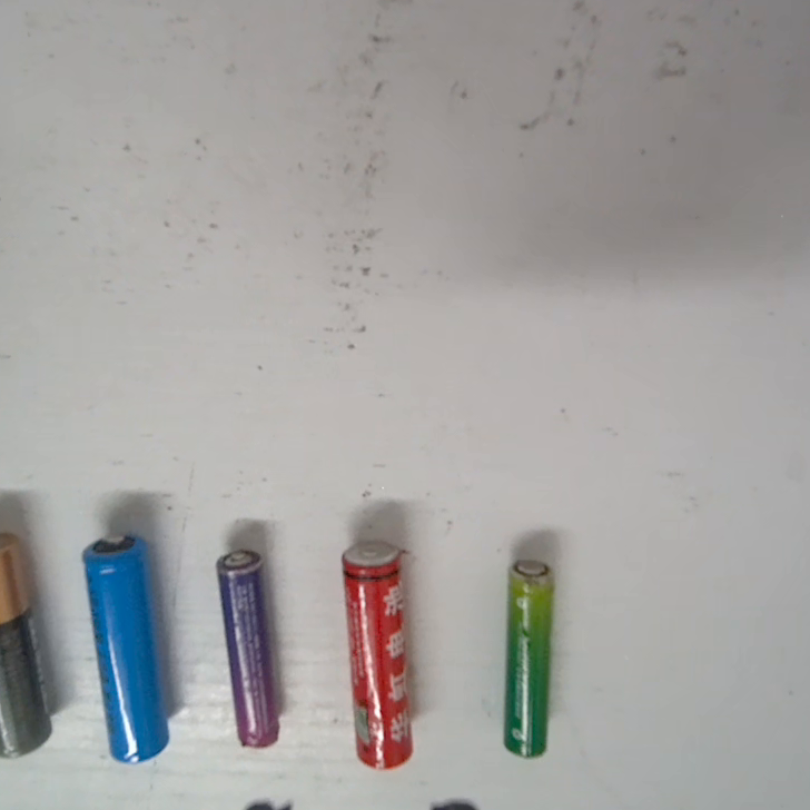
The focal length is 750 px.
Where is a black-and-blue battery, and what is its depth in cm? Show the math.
Pixel: (120, 583)
Edges: (113, 536), (139, 761)
Size in the image = √((139 − 113)² + (761 − 536)²) = 226 px
Physical size ≈ 5.0 cm
Depth = focal length × physical size / size in the image = 750 × 5.0 / 226 = 16.6 cm
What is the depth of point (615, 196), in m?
0.153
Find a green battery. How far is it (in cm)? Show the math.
Pixel: (529, 574)
Edges: (526, 757), (532, 561)
Size in the image = √((532 − 526)² + (757 − 561)²) = 196 px
Physical size ≈ 4.4 cm
Depth = focal length × physical size / size in the image = 750 × 4.4 / 196 = 16.8 cm
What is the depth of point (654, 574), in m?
0.171
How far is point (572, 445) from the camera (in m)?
0.165
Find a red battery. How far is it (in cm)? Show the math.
Pixel: (373, 560)
Edges: (370, 540), (386, 768)
Size in the image = √((386 − 370)² + (768 − 540)²) = 229 px
Physical size ≈ 5.0 cm
Depth = focal length × physical size / size in the image = 750 × 5.0 / 229 = 16.4 cm
